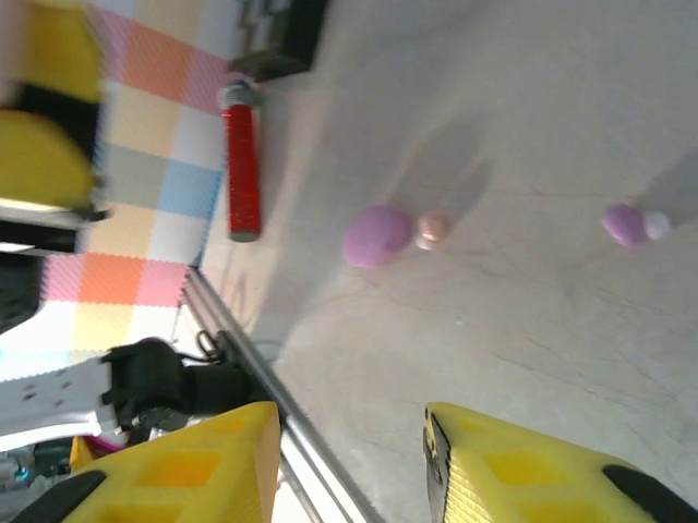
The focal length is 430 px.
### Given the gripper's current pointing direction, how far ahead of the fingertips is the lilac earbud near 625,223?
Approximately 12.0 cm.

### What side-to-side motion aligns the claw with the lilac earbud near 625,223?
Right: 13.0 cm.

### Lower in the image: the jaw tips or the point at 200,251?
The jaw tips.

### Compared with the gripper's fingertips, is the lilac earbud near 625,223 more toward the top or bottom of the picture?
Top.

